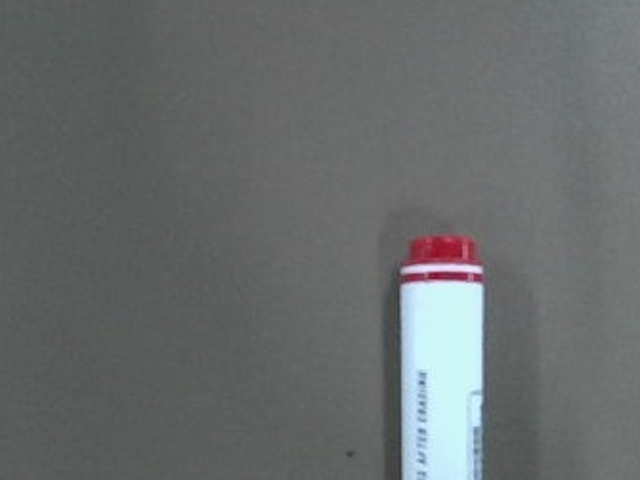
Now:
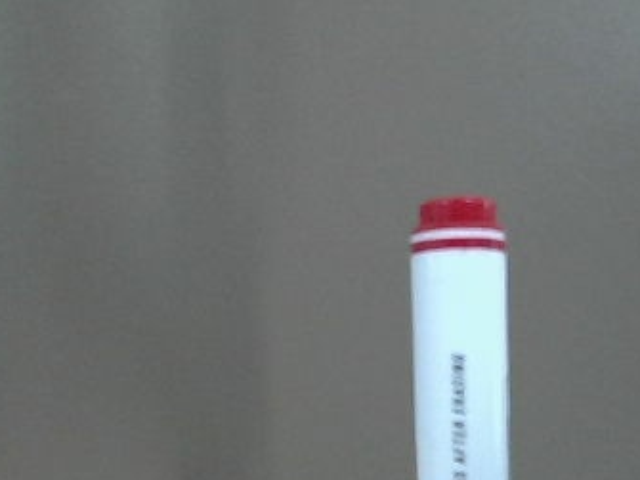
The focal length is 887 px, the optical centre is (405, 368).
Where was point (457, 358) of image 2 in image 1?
moved
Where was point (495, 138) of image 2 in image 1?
out of view
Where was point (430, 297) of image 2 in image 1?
moved
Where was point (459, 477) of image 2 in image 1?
moved
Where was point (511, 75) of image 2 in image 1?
out of view
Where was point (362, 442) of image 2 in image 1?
out of view
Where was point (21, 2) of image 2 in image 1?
out of view
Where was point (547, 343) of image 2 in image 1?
out of view
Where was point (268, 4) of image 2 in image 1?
out of view
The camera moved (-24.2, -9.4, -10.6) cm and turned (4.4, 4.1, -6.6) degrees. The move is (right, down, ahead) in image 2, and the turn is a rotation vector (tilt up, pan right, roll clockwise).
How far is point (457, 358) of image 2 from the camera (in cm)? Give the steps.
Match in image 1: it moved, so can't triangulate
Depth by eye ~ 12.7 cm
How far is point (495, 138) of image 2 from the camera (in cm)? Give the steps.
Match in image 1: out of view, so can't triangulate
Depth by eye ~ 27.9 cm
